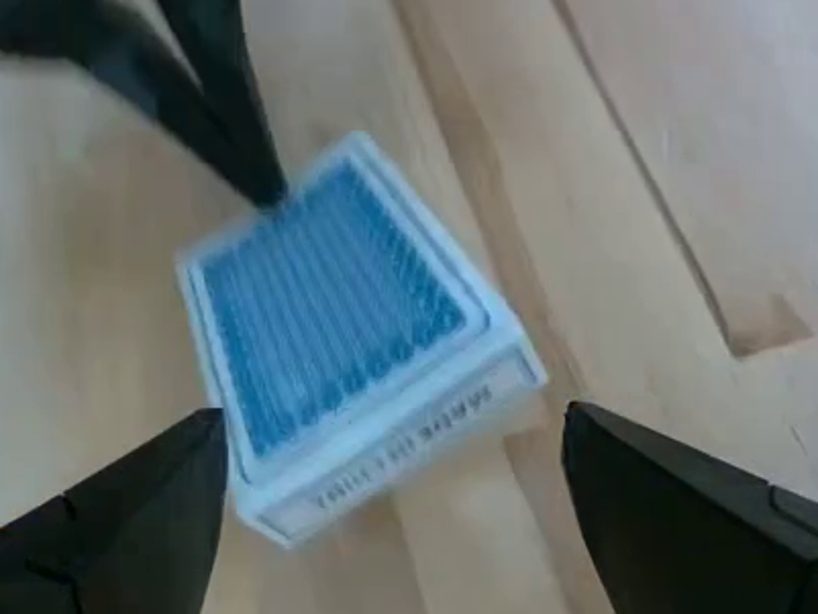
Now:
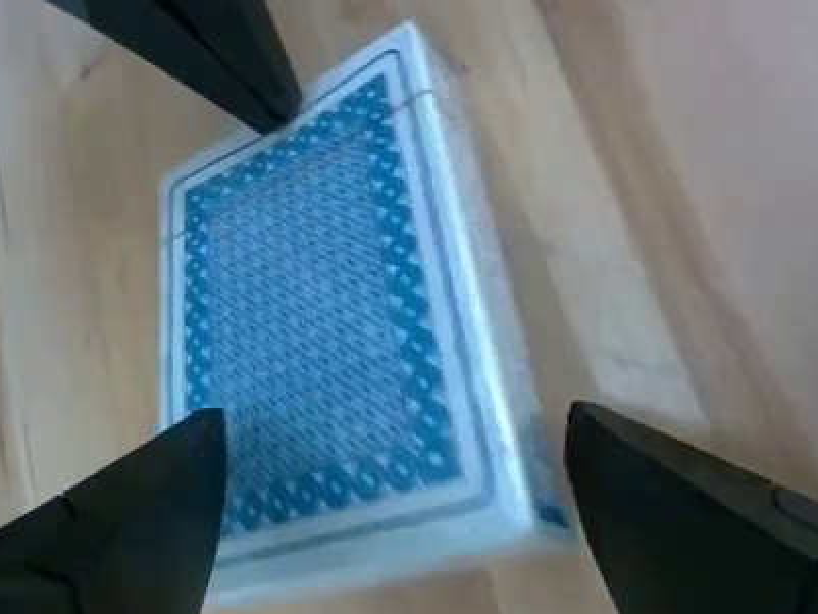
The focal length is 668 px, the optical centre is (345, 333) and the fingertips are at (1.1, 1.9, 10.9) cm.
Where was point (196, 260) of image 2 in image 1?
[220, 309]
